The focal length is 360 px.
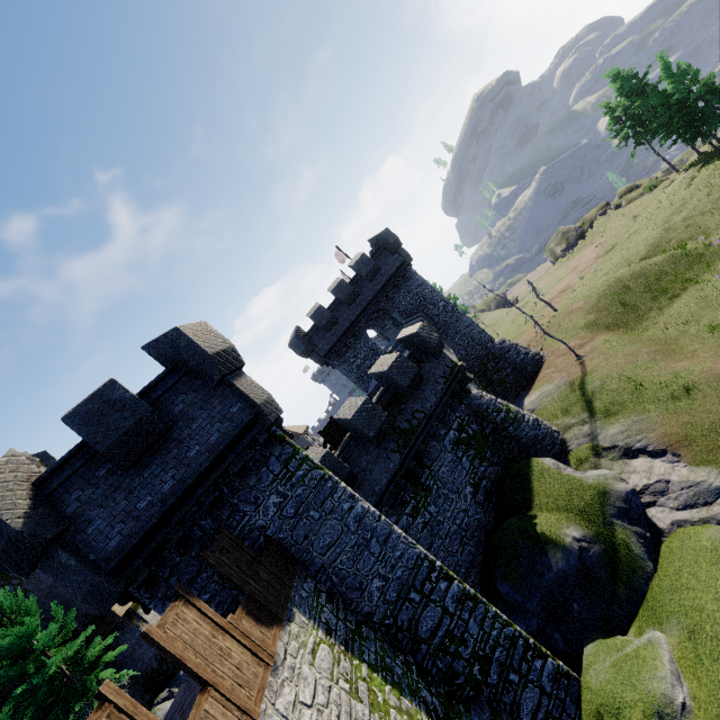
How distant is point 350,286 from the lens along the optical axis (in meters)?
27.1

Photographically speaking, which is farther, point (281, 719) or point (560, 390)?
point (560, 390)

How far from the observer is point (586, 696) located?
10.1 meters

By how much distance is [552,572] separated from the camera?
1348 cm

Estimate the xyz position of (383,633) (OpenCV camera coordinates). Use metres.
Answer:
(0.61, 7.27, 9.55)

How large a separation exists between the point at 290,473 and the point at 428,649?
238 inches

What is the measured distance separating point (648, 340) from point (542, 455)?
915 centimetres

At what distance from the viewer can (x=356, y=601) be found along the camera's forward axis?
379 inches

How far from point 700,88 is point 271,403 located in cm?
4769

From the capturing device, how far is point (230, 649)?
6.15 m

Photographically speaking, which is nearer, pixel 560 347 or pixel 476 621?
pixel 476 621

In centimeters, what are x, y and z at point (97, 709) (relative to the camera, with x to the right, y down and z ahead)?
(-318, 422, 435)

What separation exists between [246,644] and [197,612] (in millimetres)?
1054

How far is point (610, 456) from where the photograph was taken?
1608 cm

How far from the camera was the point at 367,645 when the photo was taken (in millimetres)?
8734

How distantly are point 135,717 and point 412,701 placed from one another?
641 centimetres

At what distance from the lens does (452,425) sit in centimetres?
1869

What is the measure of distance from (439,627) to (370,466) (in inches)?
264

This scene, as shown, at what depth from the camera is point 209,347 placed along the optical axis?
9.89 m

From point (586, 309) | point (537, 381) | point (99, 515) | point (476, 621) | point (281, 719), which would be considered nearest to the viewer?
point (281, 719)

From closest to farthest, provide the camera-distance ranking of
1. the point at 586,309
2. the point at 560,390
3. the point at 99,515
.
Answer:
the point at 99,515
the point at 560,390
the point at 586,309

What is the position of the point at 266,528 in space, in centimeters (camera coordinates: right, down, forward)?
(-249, 446, 954)

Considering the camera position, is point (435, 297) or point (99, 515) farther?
point (435, 297)
